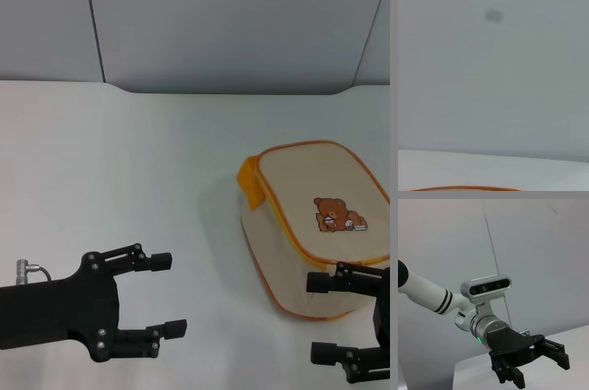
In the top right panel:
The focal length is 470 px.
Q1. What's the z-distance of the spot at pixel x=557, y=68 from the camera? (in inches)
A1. 32.0 inches

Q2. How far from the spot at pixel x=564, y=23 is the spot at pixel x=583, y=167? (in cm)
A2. 24.2 centimetres

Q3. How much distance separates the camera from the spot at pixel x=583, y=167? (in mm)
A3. 776 millimetres

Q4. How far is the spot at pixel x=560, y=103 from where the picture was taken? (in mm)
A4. 819 millimetres

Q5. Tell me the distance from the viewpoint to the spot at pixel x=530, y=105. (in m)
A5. 0.830 metres

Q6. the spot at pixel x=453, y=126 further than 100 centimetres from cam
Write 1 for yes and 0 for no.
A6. 0

